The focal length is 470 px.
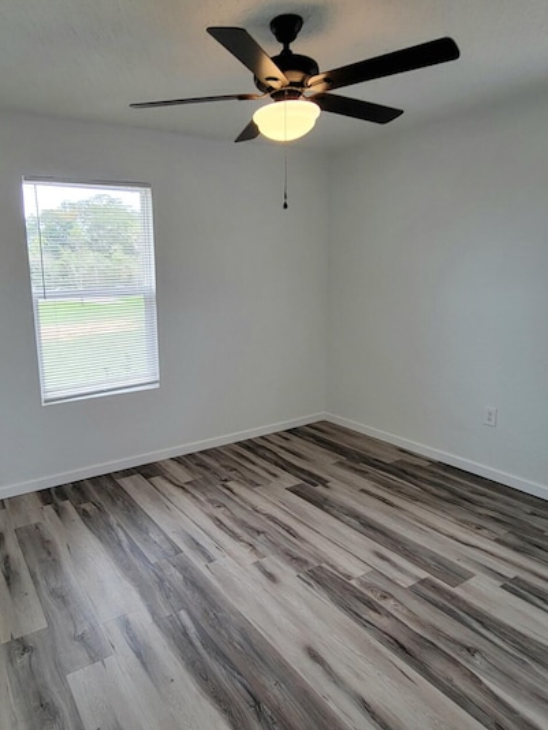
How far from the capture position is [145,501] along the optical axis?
3.03 metres

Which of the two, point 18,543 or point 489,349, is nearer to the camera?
point 18,543

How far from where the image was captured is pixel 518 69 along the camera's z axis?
265cm

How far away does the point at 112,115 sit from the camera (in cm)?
291

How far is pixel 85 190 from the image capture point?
9.99ft

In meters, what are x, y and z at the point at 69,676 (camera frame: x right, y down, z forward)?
(-0.77, 1.16, 1.67)

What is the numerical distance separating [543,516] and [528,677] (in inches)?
54.2

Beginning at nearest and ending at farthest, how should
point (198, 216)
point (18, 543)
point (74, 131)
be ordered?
point (18, 543), point (74, 131), point (198, 216)

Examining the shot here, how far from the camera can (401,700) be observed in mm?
1708

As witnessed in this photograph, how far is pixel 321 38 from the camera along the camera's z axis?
2132 millimetres

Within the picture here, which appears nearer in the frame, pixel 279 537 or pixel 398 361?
pixel 279 537

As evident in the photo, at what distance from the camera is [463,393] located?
3633 mm

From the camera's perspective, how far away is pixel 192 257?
3601 mm

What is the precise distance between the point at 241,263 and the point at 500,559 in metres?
2.68

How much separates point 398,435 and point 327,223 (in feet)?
6.56

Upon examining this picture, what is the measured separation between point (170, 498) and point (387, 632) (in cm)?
158

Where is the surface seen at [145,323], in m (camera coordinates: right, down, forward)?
(-0.99, -0.31, 3.47)

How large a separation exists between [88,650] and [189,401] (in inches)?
85.0

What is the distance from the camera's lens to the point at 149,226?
11.0 ft

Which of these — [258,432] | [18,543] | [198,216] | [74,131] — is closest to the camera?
[18,543]

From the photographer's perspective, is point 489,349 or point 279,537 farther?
point 489,349

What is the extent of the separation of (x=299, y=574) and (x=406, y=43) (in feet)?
8.35

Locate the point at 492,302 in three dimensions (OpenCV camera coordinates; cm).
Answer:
(144, -42, 340)
